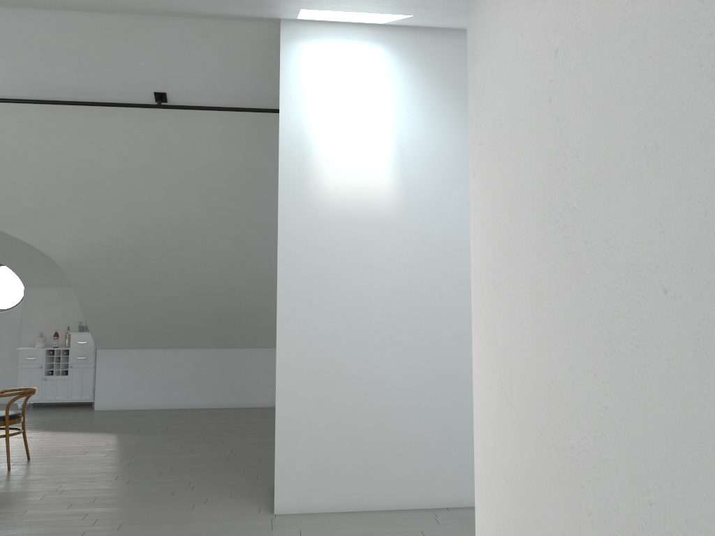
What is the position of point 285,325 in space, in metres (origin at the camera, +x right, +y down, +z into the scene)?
(-0.55, 0.58, 4.73)

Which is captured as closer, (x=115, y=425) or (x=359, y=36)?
(x=359, y=36)

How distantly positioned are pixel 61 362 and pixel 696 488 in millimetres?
10086

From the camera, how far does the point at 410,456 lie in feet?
15.6

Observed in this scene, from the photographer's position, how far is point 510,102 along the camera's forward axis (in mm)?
1706

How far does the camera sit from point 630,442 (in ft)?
3.62

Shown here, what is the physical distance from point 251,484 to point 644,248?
4.97m

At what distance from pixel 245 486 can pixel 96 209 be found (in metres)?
3.79

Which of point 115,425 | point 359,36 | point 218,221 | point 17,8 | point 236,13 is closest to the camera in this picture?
point 236,13

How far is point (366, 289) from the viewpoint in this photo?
15.9 feet

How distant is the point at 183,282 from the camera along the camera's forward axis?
8355 millimetres

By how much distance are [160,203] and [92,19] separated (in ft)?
7.51

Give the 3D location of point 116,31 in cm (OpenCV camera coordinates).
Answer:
(-219, -199, 564)

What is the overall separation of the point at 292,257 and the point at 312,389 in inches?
40.1

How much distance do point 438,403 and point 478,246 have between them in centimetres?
310

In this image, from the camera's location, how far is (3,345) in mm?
10026

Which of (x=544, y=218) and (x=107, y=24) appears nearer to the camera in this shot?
(x=544, y=218)

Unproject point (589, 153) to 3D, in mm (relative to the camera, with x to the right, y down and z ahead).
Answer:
(473, -195, 1260)

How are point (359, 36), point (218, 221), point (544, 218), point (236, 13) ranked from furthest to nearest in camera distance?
point (218, 221)
point (359, 36)
point (236, 13)
point (544, 218)

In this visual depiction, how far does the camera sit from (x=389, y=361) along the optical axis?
480cm

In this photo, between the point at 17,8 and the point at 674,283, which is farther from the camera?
the point at 17,8

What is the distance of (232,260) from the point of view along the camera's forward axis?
8100 millimetres

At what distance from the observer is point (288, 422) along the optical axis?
15.3 feet
